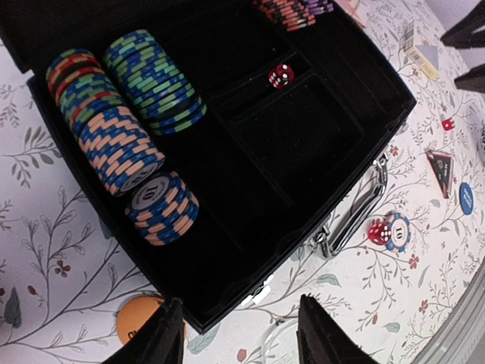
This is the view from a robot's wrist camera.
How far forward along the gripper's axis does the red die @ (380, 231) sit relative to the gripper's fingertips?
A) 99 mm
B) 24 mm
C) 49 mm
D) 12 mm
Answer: A) 99 mm
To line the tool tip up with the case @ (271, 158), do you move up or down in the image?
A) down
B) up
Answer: B) up
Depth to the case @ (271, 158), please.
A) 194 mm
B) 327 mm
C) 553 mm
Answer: A) 194 mm
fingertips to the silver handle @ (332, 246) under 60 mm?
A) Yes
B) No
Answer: B) No
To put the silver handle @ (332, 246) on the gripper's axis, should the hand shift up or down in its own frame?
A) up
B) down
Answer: B) down
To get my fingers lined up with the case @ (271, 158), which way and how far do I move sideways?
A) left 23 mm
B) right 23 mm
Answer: B) right 23 mm
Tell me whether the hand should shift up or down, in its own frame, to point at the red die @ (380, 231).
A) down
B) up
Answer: A) down
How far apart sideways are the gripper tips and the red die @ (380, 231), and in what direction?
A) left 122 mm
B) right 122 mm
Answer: B) right 122 mm
